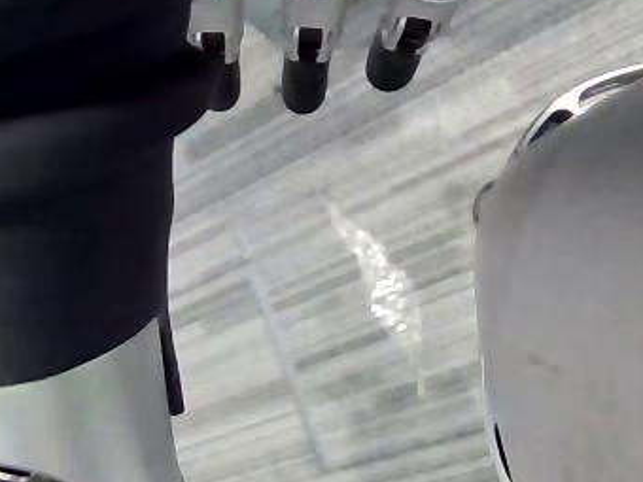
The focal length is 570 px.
Give the depth of the surface at (216, 103) relative to the camera.
A. 16.4 centimetres
B. 8.3 centimetres
C. 4.2 centimetres
Answer: A. 16.4 centimetres
what is distance of the surface at (224, 481) to the camera
A. 109.9 centimetres
B. 64.8 centimetres
C. 38.3 centimetres
Answer: B. 64.8 centimetres
Estimate how far the surface at (345, 114) lies from the surface at (216, 103) in the physical scene.
A. 76.3 centimetres
B. 46.0 centimetres
Answer: B. 46.0 centimetres
Depth ordering question: the surface at (258, 341) in front of the surface at (606, 316) relative to the camera?
A. No
B. Yes
Answer: A. No
